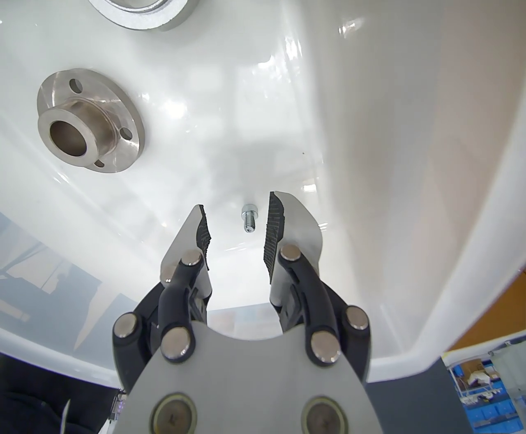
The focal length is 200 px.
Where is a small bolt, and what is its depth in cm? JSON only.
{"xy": [248, 218], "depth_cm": 14.6}
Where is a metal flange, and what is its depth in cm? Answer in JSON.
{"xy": [90, 121], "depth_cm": 9.0}
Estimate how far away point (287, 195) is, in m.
0.12
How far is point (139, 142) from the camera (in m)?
0.11
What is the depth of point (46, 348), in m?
0.10
